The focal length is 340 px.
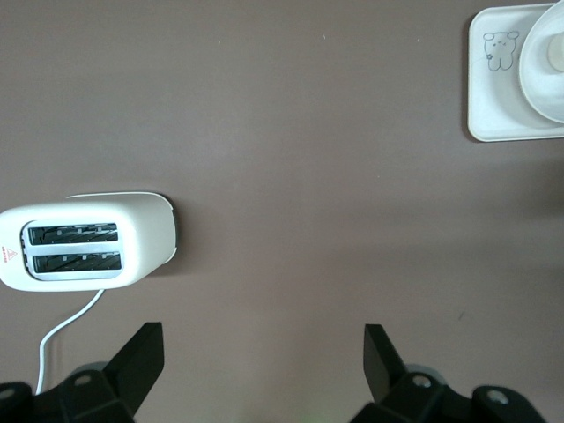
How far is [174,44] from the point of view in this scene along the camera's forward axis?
59.4 cm

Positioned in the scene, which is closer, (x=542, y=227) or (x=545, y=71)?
(x=545, y=71)

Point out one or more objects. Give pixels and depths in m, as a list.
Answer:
- toaster (88, 243): 0.500 m

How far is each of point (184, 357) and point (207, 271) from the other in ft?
0.60

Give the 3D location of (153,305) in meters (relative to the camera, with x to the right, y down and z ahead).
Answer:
(-0.253, 0.174, 0.657)

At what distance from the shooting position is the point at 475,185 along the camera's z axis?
61.9 cm

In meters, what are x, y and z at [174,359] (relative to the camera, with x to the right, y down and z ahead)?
(-0.219, 0.284, 0.671)

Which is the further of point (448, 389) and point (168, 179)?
point (168, 179)

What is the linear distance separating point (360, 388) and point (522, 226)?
17.12 inches

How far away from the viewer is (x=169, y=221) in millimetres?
604

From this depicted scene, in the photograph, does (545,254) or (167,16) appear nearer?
(167,16)

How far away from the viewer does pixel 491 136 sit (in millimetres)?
603

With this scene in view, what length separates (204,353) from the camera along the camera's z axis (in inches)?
26.31

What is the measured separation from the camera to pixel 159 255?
562mm

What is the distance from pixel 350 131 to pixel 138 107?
38.1 cm

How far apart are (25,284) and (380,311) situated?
59.1 cm

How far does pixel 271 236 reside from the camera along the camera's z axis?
0.64m

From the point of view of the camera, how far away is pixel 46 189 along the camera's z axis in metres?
0.63
